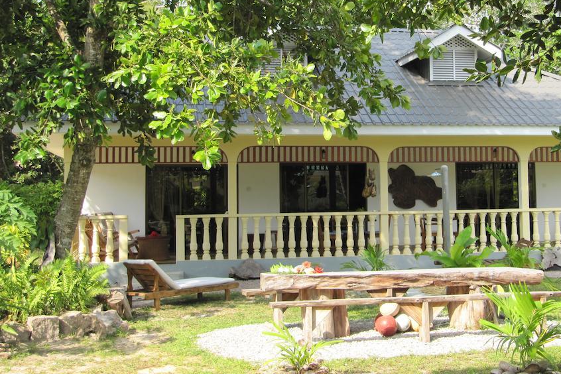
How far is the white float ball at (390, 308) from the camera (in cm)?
859.4
